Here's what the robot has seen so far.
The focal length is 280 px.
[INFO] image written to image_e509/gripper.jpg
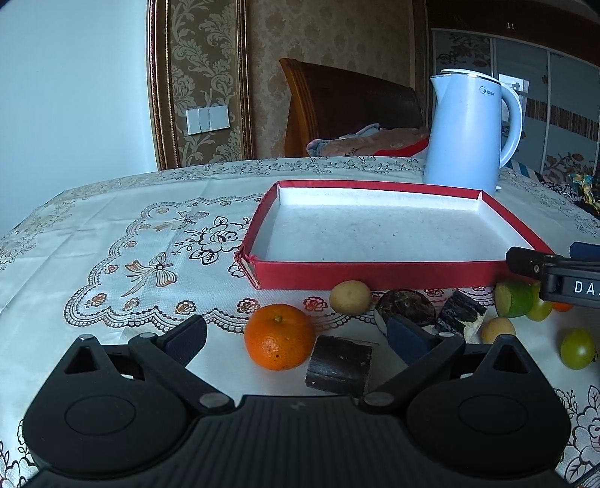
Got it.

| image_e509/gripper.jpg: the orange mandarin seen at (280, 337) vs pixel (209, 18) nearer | the orange mandarin seen at (280, 337) |
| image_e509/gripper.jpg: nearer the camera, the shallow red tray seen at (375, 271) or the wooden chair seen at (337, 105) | the shallow red tray |
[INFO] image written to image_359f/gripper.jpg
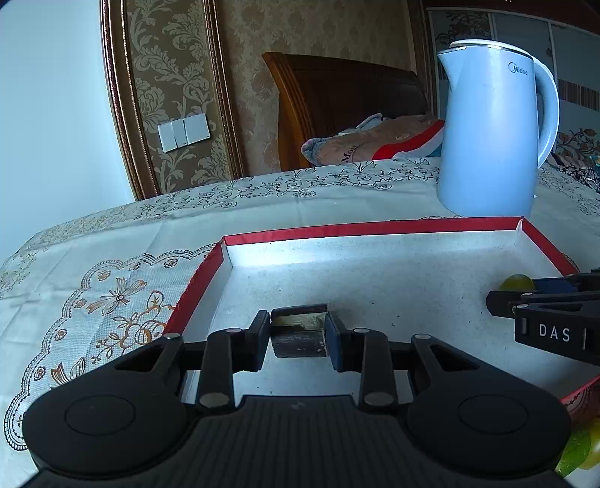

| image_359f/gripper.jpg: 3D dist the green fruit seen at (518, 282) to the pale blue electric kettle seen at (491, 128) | 20.3 centimeters |
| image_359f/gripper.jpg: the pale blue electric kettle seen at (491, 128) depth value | 24.8 centimeters |
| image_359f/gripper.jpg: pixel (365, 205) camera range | 36.3 centimeters |
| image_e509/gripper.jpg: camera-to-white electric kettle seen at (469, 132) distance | 37.6 centimeters |
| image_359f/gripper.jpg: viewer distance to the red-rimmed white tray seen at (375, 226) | 24.9 centimeters |
